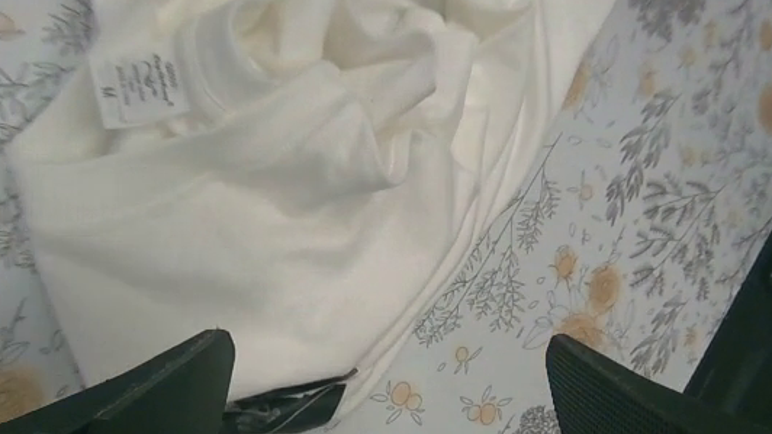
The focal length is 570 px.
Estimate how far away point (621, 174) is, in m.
0.372
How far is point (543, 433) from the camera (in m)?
0.357
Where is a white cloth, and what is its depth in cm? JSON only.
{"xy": [375, 76], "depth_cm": 23.5}
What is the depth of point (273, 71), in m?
0.221
